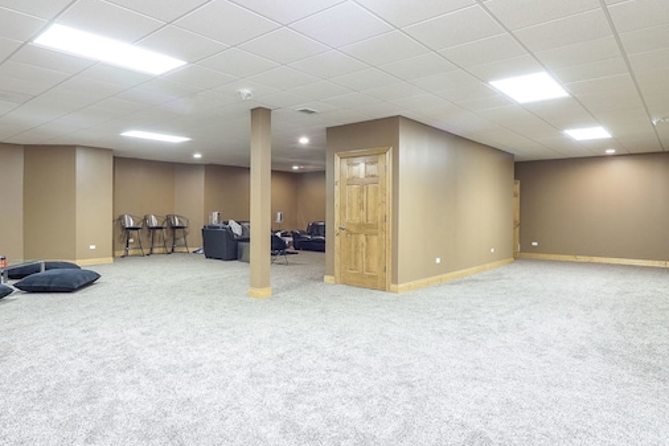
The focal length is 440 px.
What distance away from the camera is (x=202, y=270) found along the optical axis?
8522mm

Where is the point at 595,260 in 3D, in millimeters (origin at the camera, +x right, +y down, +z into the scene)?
(6260, 897, 11097)

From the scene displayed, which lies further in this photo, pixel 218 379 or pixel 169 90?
pixel 169 90

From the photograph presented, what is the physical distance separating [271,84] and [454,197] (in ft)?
14.5

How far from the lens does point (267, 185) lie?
19.7 ft

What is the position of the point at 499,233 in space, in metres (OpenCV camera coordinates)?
(3.65, 0.24, 10.12)

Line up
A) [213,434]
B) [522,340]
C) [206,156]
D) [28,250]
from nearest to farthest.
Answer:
[213,434], [522,340], [28,250], [206,156]

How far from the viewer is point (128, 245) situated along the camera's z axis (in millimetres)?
11405

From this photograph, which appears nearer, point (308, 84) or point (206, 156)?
point (308, 84)

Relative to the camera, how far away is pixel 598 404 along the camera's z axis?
112 inches

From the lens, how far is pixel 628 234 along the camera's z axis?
10779mm

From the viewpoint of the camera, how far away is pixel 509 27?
359cm

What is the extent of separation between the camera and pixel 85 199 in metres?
9.25

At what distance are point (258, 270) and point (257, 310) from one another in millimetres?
854

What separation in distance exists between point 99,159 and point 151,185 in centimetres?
260

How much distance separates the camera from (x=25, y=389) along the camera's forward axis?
2678 mm

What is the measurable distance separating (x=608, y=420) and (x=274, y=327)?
2.78 meters

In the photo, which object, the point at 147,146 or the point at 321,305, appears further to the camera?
the point at 147,146

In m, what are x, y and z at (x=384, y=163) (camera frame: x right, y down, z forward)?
(0.73, -0.90, 6.67)

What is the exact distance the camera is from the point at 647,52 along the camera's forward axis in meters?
4.19

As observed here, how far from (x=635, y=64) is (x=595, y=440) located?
375 centimetres

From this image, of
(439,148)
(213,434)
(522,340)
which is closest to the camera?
(213,434)

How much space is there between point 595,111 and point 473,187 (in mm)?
2649
